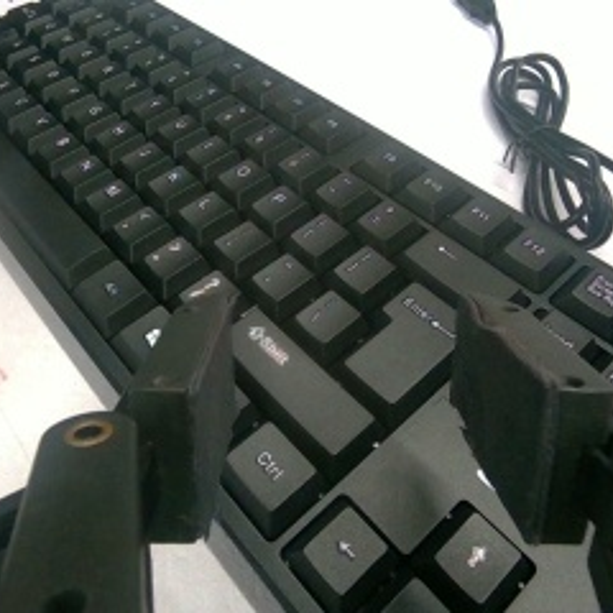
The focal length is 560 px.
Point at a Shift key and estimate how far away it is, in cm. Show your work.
Location: (325, 420)
Endpoints: (272, 417), (321, 368)
Size in the image = √((321 - 272)² + (417 - 368)²) = 69 px
Real size ≈ 1.7 cm
Distance = focal length · real size / size in the image = 560 · 1.7 / 69 = 13.8 cm
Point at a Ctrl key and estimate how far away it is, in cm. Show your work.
Location: (272, 478)
Endpoints: (240, 506), (298, 452)
Size in the image = √((298 - 240)² + (506 - 452)²) = 79 px
Real size ≈ 1.8 cm
Distance = focal length · real size / size in the image = 560 · 1.8 / 79 = 12.8 cm
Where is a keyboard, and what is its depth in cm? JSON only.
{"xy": [174, 180], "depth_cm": 18.7}
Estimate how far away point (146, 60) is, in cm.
23.5
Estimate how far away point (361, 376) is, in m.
0.14
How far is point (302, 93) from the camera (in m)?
0.21
